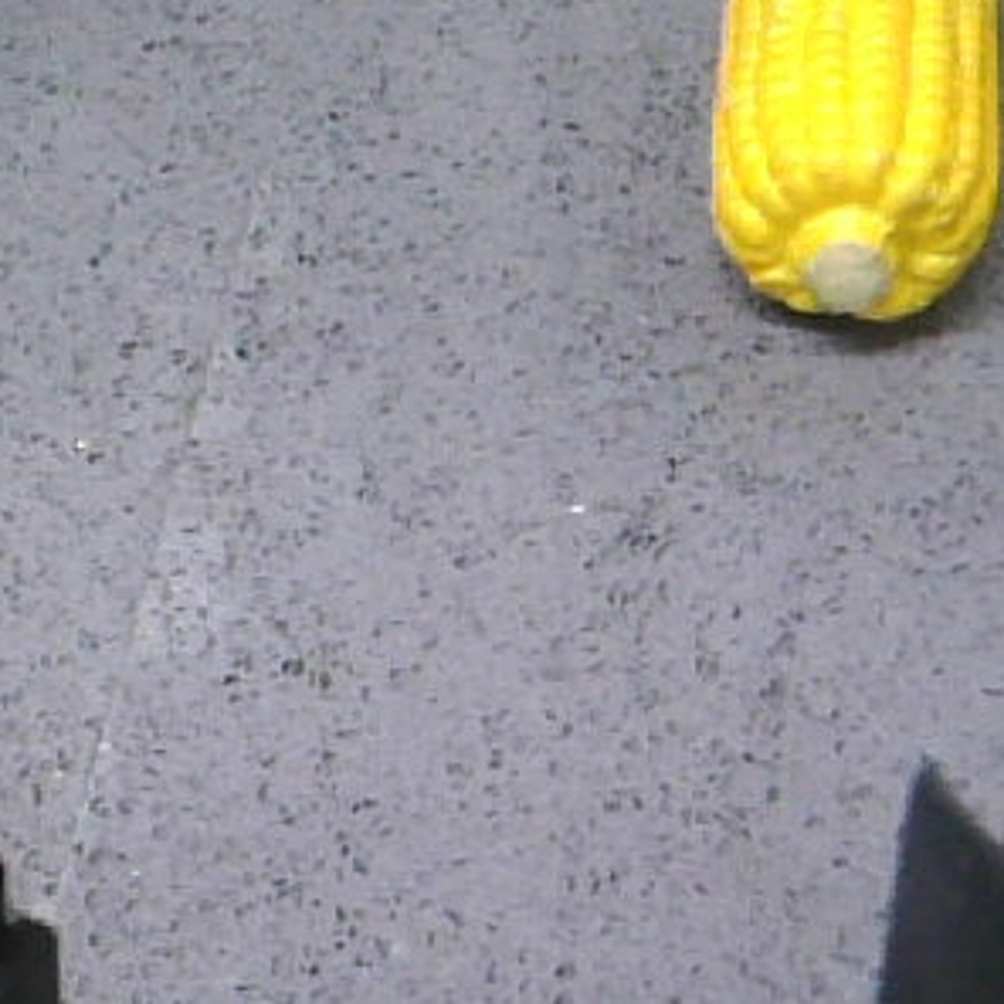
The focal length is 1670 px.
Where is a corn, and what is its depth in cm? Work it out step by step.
Pixel: (856, 86)
Opposite edges: (727, 25), (995, 25)
Span in the image = 995 - 727 = 268 px
Physical span ~ 4.6 cm
Distance = focal length * physical span / span in the image = 1670 * 4.6 / 268 = 28.7 cm
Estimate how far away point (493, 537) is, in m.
0.293
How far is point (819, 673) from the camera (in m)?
0.277
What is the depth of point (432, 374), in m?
0.312
